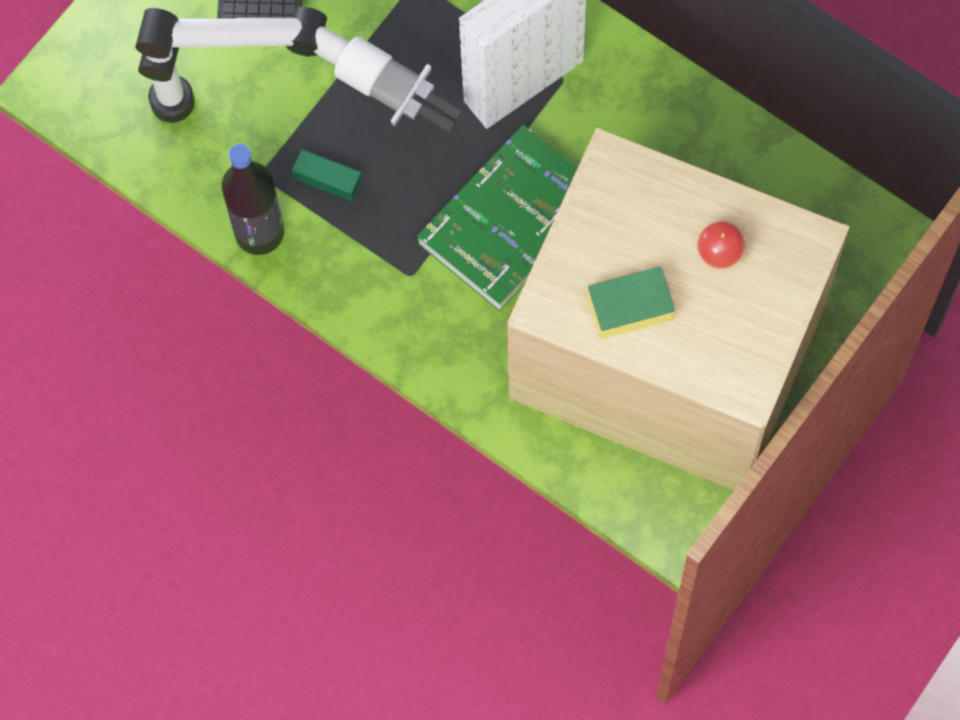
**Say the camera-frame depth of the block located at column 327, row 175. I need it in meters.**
4.14 m.

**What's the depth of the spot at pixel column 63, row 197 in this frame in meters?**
4.95 m.

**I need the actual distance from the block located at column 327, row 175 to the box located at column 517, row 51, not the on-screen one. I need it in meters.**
0.35 m.

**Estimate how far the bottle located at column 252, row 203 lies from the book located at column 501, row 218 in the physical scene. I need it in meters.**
0.39 m.

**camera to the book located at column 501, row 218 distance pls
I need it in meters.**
4.12 m.

